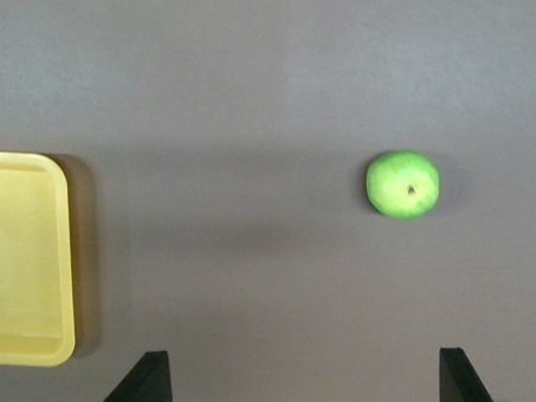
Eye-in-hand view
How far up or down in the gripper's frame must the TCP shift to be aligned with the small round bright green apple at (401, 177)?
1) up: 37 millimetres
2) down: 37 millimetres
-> 1) up: 37 millimetres
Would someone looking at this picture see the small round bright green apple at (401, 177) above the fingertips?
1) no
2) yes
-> 2) yes
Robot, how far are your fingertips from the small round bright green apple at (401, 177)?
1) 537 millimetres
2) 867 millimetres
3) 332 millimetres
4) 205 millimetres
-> 3) 332 millimetres
